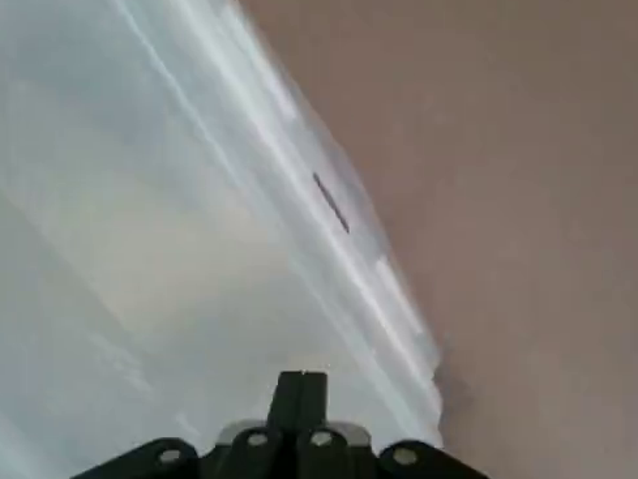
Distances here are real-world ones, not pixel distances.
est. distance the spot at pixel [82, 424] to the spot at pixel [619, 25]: 35.2 cm.
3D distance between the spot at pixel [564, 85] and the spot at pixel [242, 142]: 20.7 cm.
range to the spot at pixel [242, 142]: 14.2 cm.
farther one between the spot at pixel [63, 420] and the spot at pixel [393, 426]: The spot at pixel [393, 426].
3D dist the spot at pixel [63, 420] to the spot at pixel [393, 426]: 18.0 cm.
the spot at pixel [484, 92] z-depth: 26.6 cm.
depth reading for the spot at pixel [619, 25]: 25.9 cm.
